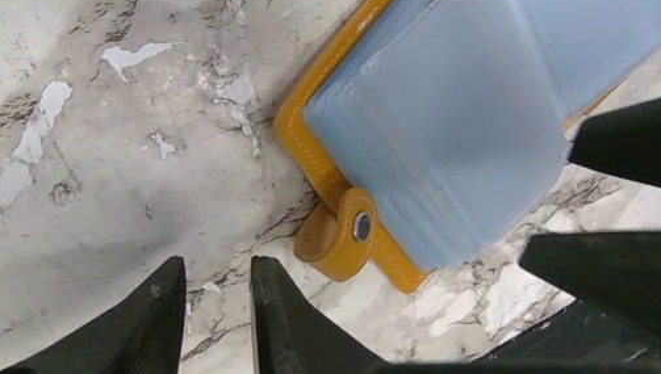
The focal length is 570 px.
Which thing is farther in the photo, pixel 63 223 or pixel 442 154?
pixel 442 154

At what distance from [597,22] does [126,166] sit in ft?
0.585

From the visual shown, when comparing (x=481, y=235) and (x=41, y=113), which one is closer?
(x=41, y=113)

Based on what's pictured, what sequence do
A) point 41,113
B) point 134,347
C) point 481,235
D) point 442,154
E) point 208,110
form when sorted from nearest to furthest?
point 134,347
point 41,113
point 208,110
point 442,154
point 481,235

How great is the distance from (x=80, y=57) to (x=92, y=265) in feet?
0.191

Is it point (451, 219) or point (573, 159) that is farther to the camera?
point (451, 219)

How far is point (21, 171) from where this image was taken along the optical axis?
0.440 ft

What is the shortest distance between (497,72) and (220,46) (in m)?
0.092

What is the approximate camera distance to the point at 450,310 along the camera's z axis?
25.1 centimetres

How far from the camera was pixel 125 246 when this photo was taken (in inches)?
6.17

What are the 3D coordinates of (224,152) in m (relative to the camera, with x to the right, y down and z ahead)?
(-0.032, -0.010, 0.165)

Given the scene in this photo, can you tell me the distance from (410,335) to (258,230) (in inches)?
3.78

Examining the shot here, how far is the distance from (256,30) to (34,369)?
0.113 meters

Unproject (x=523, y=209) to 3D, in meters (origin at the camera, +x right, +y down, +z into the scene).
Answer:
(0.069, 0.008, 0.220)

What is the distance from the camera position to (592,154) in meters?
0.170

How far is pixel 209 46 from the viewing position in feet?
0.500

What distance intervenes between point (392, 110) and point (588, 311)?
0.202 m

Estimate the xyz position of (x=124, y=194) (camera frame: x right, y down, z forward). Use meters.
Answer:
(-0.057, 0.002, 0.152)

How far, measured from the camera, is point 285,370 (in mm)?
76

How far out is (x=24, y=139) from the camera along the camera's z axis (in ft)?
0.433

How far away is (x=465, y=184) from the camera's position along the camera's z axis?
201 millimetres

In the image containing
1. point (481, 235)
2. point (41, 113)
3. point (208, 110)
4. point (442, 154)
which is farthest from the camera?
point (481, 235)

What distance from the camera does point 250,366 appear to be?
19.9 cm
